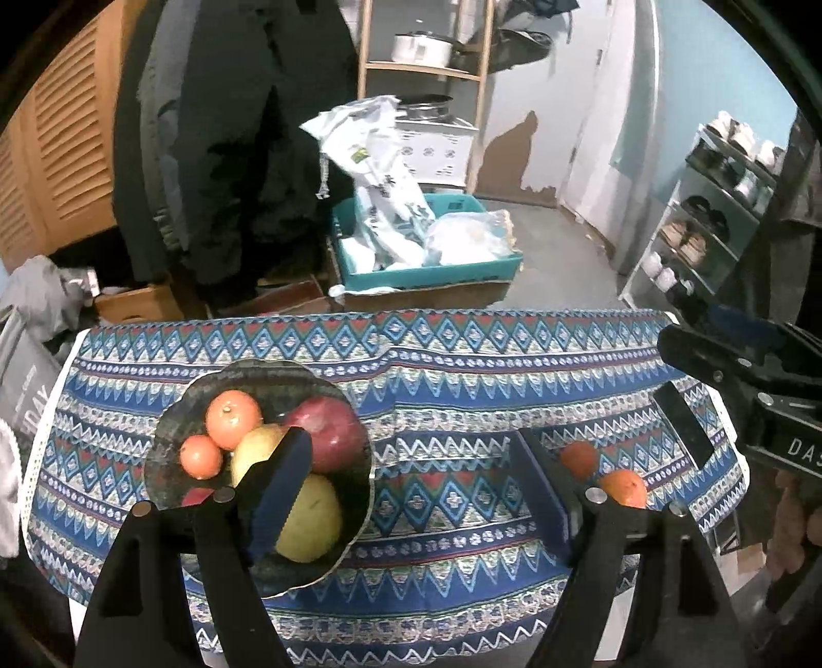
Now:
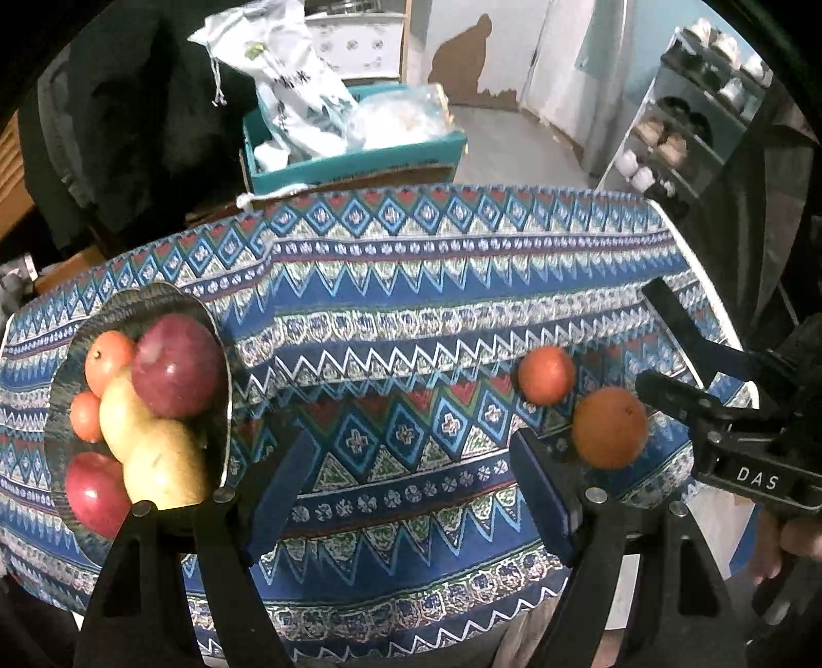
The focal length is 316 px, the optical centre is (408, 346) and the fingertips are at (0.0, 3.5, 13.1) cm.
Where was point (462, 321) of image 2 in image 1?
[522, 421]
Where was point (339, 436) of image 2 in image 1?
[442, 496]
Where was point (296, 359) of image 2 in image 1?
[413, 441]
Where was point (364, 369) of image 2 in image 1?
[459, 451]
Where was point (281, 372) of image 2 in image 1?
[403, 449]
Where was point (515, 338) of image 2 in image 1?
[556, 434]
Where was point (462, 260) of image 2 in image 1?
[522, 375]
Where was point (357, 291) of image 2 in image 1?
[452, 394]
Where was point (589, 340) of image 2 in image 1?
[609, 435]
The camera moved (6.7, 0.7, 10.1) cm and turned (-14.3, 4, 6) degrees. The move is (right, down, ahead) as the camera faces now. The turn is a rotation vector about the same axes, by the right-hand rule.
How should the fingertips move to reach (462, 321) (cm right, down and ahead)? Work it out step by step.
Same point in image 1: (522, 421)
Lens distortion: too large to triangulate
Estimated depth ≈ 26.6 cm
Right of the camera = (x − centre x) × depth ÷ focal length = (462 − 408) × 26.6 ÷ 316 = 4.5 cm
Down from the camera = (y − centre y) × depth ÷ focal length = (321 − 346) × 26.6 ÷ 316 = -2.1 cm
Offset = (right, down, depth) − fingertips = (4.5, -2.1, 26.6) − (0.0, 3.5, 13.1) = (4.5, -5.6, 13.5) cm
Between the fingers? no
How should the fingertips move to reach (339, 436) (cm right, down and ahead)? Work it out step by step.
Same point in image 1: (442, 496)
Lens distortion: too large to triangulate
Estimated depth ≈ 19.3 cm
Right of the camera ≈ -4.5 cm
Down from the camera ≈ 5.7 cm
Offset = (right, down, depth) − fingertips = (-4.5, 5.7, 19.3) − (0.0, 3.5, 13.1) = (-4.5, 2.2, 6.2) cm
Between the fingers? no
